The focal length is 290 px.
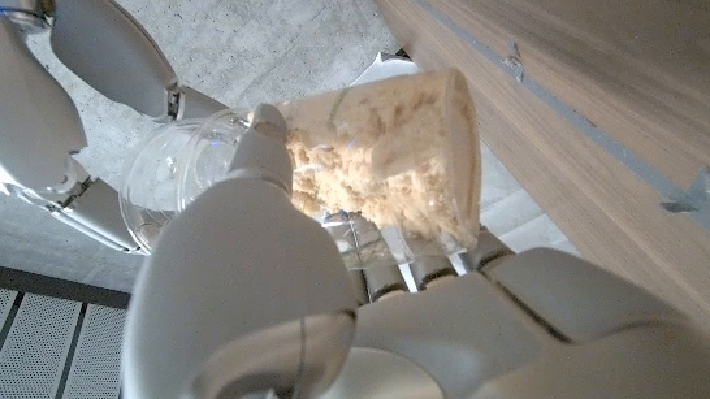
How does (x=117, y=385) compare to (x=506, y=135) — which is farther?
(x=117, y=385)

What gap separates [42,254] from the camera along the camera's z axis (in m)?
1.02

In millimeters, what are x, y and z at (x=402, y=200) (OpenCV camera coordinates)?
(16, 1, 104)

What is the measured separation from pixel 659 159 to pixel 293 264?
0.798 ft

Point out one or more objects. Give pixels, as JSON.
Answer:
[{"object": "tipped sugar-filled glass", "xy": [386, 161]}]

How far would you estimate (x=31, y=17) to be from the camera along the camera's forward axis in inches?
5.18

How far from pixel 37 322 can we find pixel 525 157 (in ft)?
5.28

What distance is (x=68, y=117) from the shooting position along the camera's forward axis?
0.14 meters

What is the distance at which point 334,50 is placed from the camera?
0.89 metres

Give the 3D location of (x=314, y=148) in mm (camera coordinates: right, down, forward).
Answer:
(-16, -17, 109)

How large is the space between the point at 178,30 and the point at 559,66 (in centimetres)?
83.7

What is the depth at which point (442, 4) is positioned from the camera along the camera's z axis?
1.259ft

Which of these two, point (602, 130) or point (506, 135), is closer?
point (602, 130)

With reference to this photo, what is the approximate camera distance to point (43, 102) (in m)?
0.13

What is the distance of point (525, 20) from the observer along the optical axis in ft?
0.79

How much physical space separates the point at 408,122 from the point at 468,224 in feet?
0.13

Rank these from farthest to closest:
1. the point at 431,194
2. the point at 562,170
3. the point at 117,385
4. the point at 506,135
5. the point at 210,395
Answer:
1. the point at 117,385
2. the point at 506,135
3. the point at 562,170
4. the point at 431,194
5. the point at 210,395

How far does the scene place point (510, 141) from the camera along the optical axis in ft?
1.45
